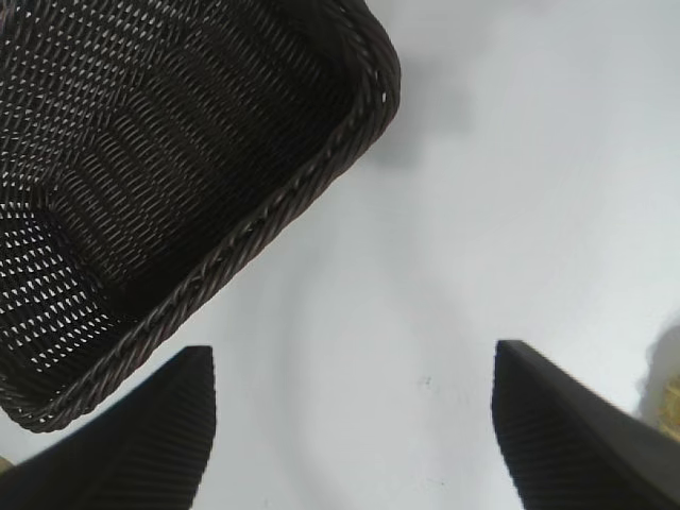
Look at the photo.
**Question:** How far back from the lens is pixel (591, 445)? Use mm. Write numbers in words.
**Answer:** seventy-nine millimetres

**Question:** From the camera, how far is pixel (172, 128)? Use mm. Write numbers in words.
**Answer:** three hundred seventy-eight millimetres

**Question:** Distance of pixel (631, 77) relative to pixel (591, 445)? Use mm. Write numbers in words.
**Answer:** two hundred ninety-seven millimetres

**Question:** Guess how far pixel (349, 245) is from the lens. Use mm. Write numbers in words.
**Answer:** three hundred fifty-three millimetres

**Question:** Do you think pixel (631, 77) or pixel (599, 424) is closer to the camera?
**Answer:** pixel (599, 424)

